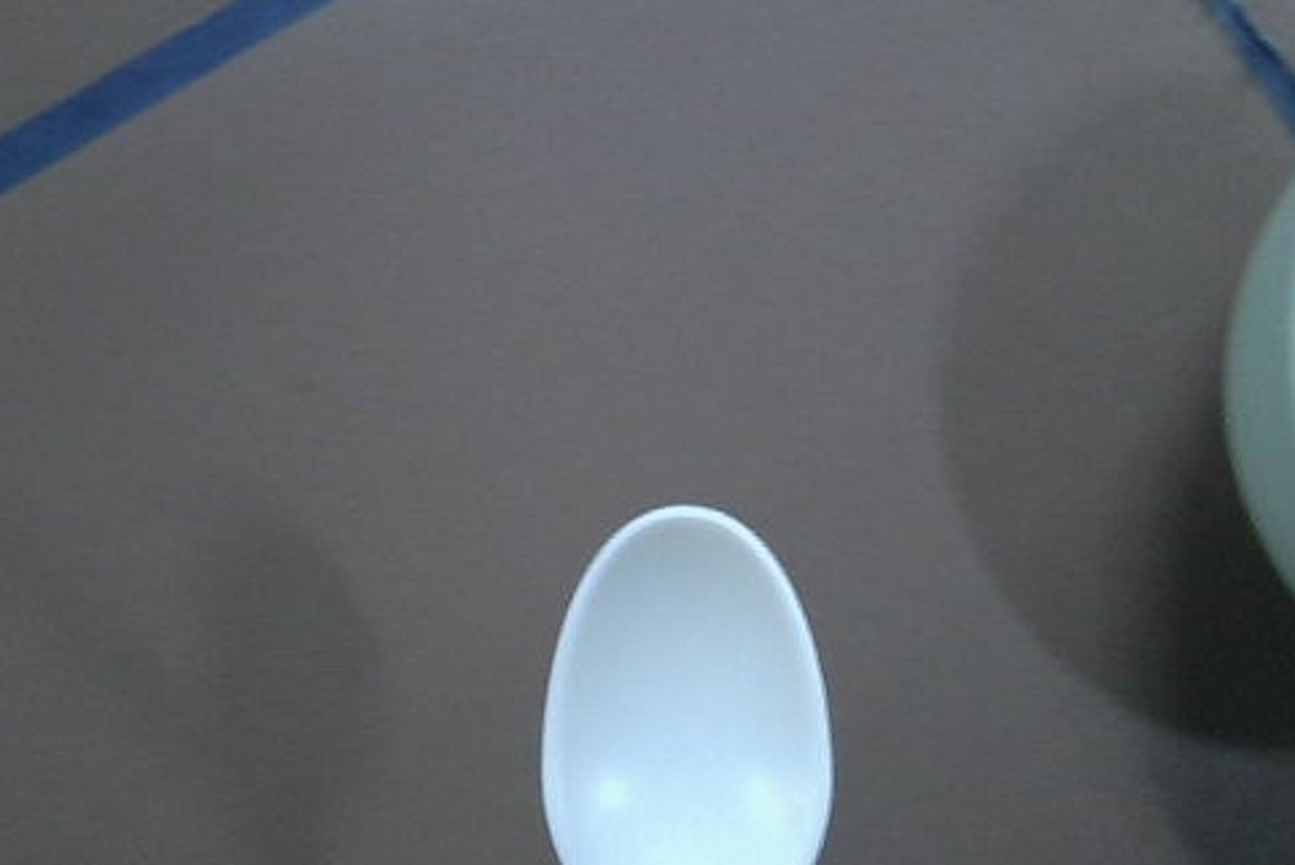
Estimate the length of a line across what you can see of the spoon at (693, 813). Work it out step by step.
True size ≈ 3.4 cm
Edge pixels: (545, 813), (830, 813)
Size in the image = 830 - 545 = 285 px
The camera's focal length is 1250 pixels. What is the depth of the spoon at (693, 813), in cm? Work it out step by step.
Distance = focal length · true size / size in the image = 1250 · 3.4 / 285 = 14.9 cm
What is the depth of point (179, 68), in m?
0.24
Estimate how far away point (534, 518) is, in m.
0.24
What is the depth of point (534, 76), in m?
0.25
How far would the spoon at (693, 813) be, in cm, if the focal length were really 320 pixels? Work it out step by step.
Distance = focal length · true size / size in the image = 320 · 3.4 / 285 = 3.8 cm
